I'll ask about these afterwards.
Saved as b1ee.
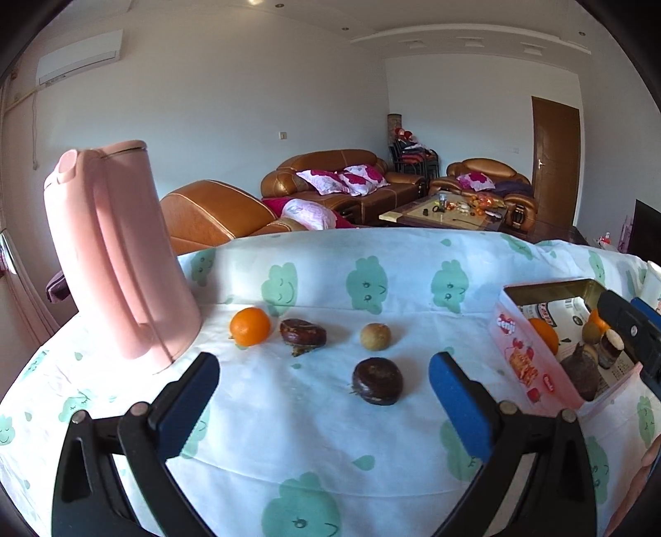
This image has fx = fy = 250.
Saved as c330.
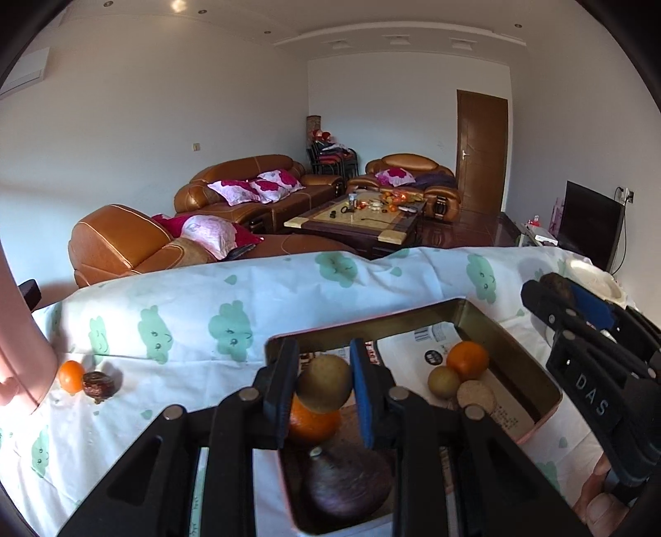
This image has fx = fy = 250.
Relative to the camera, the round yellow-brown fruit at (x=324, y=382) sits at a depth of 10 cm.
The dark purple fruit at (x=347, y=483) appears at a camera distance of 9 cm.
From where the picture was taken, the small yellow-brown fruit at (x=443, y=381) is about 17 cm away.
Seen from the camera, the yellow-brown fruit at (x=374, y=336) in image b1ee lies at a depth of 21 cm.
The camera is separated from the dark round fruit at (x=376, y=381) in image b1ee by 16 cm.
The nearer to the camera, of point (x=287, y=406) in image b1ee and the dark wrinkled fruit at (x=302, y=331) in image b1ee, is point (x=287, y=406) in image b1ee.
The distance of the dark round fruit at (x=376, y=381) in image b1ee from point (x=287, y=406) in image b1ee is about 7 cm.
